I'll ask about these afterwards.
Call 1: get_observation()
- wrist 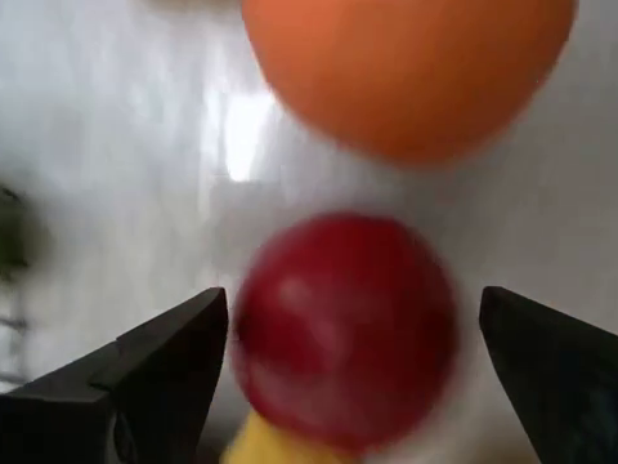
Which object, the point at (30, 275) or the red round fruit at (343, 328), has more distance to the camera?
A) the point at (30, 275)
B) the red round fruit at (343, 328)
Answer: A
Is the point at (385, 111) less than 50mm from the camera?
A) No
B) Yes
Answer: A
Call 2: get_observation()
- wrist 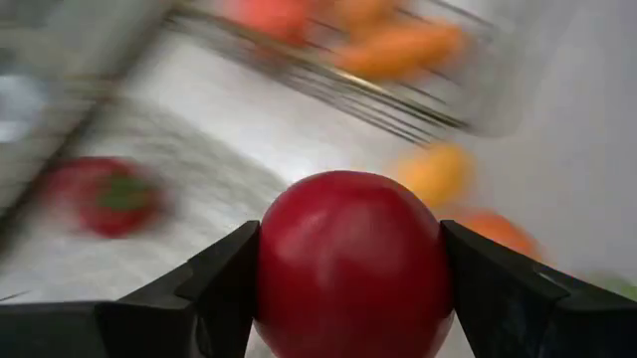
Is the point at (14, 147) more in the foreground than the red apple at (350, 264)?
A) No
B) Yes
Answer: A
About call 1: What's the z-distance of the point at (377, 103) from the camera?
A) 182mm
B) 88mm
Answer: B
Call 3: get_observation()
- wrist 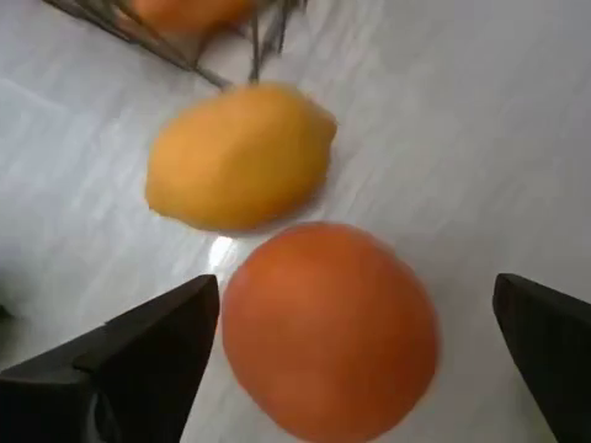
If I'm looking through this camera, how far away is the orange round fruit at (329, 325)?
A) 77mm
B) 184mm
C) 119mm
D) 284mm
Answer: C
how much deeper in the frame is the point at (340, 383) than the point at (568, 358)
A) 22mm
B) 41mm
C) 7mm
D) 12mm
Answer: B
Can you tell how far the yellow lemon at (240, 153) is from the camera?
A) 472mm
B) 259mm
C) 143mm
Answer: C
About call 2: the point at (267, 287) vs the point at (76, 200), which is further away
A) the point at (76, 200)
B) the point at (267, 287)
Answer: A
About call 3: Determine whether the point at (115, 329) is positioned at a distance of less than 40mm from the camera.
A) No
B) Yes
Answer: A
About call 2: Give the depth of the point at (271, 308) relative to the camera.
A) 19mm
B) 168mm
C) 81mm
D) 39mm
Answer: C
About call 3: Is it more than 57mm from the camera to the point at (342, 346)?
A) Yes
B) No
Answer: A
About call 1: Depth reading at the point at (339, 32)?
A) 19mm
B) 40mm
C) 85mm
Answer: C
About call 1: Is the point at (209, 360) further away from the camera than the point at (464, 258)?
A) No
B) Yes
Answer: A
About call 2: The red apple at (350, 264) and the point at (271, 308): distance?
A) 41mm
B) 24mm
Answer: B
